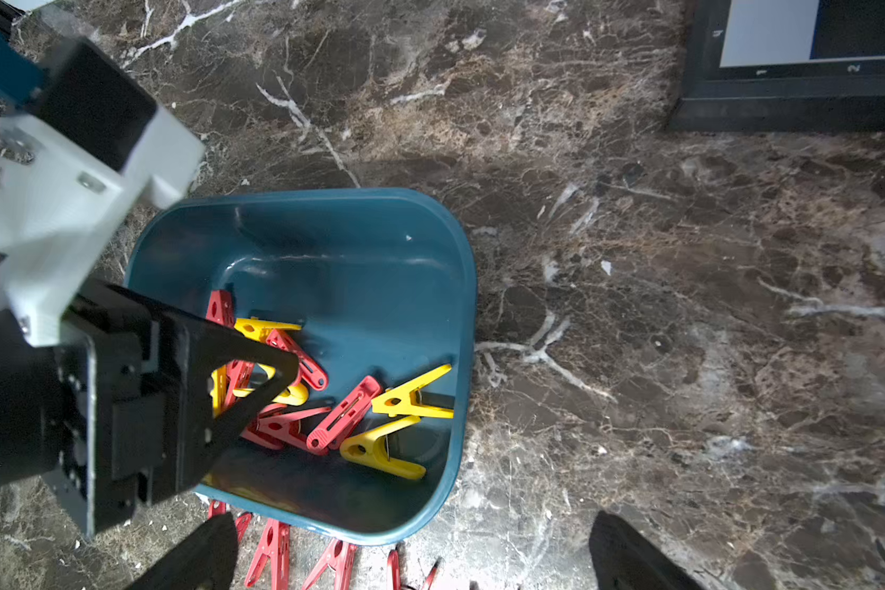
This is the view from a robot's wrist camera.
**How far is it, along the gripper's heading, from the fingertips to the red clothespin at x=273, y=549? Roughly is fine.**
9 centimetres

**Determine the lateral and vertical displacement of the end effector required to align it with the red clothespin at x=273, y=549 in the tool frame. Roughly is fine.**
left: 10 centimetres; down: 15 centimetres

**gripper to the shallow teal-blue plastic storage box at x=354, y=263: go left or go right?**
left

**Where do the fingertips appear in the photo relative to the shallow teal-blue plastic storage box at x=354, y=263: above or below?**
below

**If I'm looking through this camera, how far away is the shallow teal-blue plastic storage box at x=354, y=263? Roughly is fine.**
26 centimetres

